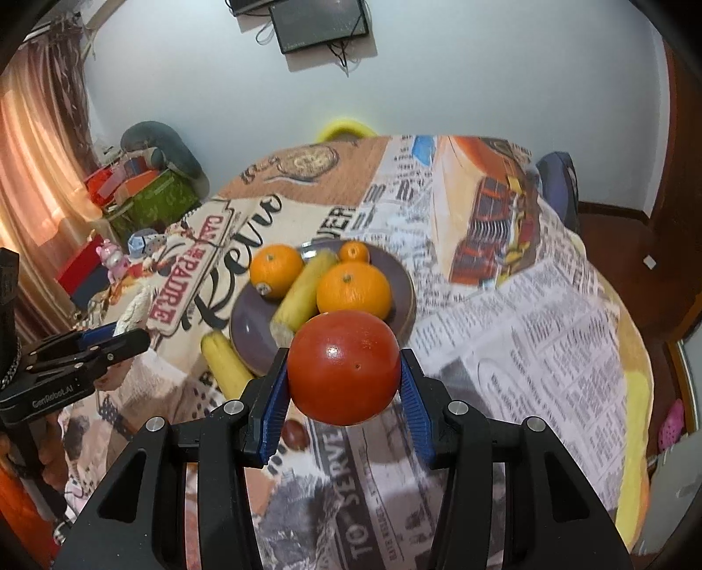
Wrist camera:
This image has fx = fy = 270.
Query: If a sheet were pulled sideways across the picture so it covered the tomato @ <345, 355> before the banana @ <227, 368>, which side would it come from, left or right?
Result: right
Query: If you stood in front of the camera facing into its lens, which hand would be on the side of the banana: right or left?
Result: right
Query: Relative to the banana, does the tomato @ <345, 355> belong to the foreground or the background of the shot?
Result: the foreground
